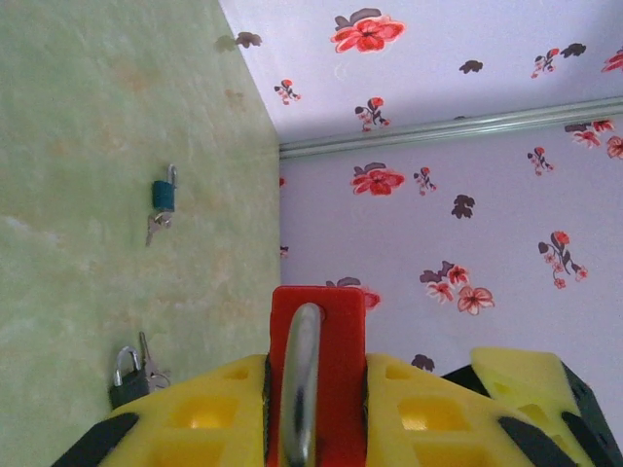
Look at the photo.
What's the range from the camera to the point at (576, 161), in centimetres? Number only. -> 79.9
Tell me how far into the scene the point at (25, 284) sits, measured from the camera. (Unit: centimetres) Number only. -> 20.4
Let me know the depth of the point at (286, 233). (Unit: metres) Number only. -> 0.860
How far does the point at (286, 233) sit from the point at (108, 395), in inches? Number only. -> 24.3
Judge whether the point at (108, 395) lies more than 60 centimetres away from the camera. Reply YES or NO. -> NO
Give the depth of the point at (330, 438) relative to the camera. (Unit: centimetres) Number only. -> 7.9
